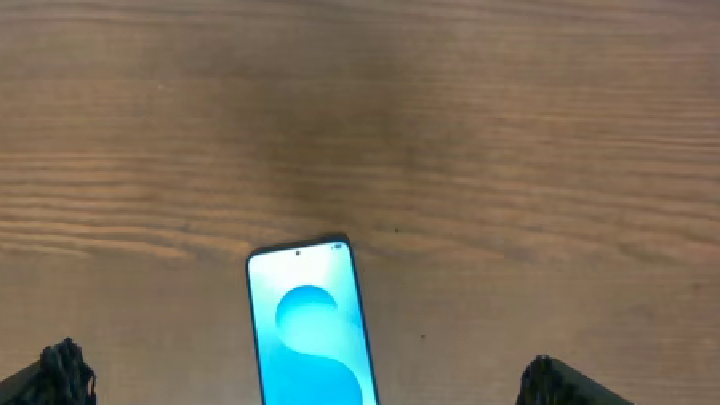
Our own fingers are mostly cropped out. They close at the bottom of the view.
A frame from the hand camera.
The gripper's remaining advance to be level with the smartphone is 0.180m.
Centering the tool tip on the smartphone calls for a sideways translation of 0.011m to the right.
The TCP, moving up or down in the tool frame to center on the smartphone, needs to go 0.185m down.
